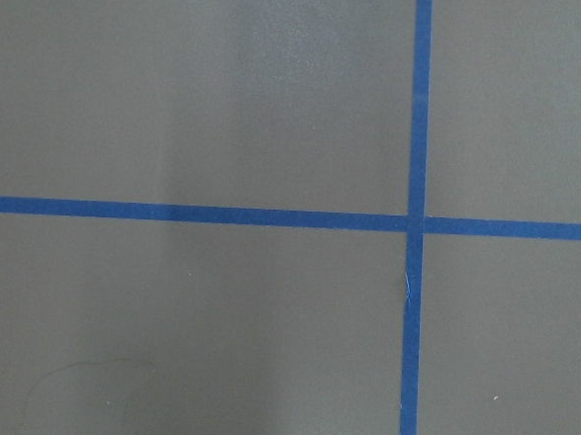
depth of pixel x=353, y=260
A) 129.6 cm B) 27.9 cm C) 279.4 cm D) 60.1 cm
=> B
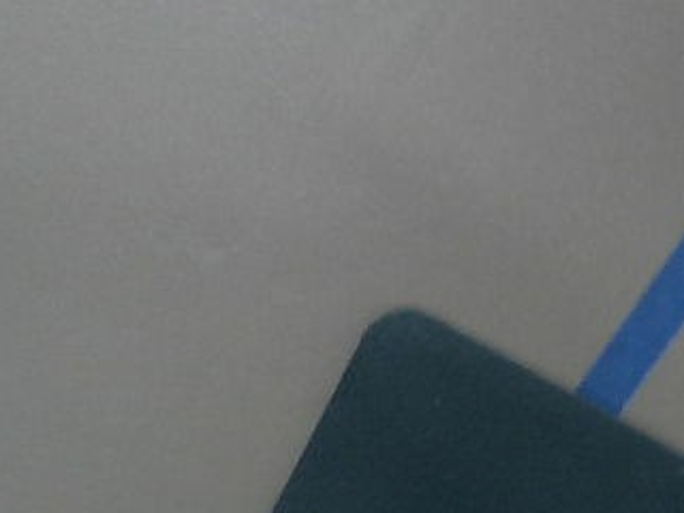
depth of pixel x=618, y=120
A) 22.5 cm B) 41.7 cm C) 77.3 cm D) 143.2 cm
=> A
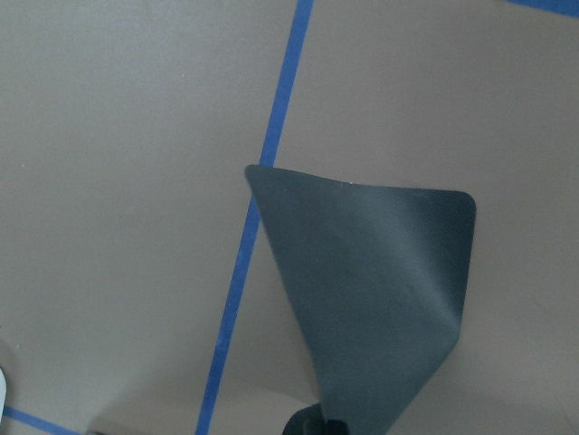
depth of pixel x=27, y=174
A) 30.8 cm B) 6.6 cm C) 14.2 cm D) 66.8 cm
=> A
